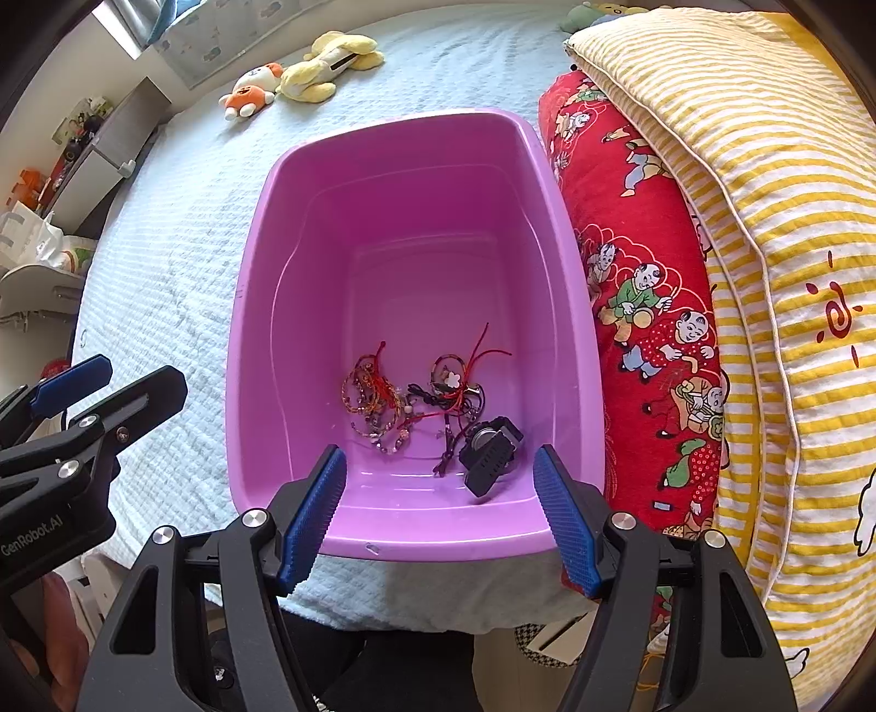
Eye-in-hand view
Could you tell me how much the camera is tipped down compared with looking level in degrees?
74
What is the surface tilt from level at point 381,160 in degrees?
83
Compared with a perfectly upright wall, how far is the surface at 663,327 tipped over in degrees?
40
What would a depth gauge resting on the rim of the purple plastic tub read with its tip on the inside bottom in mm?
178
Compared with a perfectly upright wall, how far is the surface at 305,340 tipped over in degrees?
3
